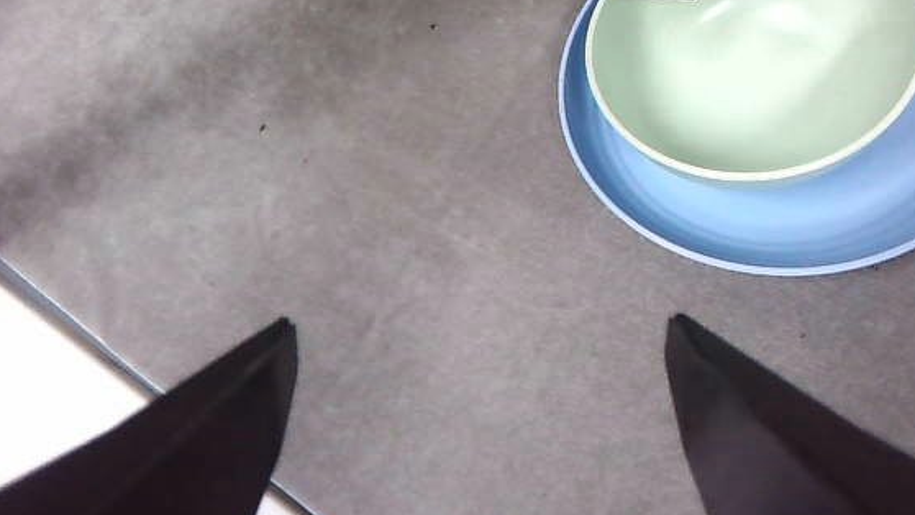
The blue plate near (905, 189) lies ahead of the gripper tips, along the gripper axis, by nineteen centimetres.
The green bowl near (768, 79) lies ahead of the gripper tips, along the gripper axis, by twenty-five centimetres.
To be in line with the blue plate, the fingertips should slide eighteen centimetres right.
